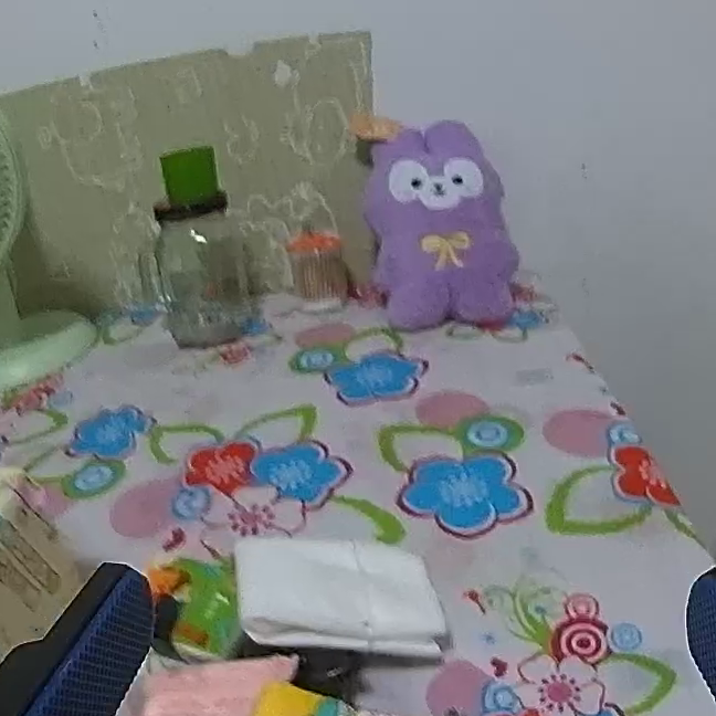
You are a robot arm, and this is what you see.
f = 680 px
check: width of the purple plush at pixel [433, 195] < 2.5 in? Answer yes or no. no
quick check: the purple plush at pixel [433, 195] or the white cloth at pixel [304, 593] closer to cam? Looking at the purple plush at pixel [433, 195] and the white cloth at pixel [304, 593], the camera sits closer to the white cloth.
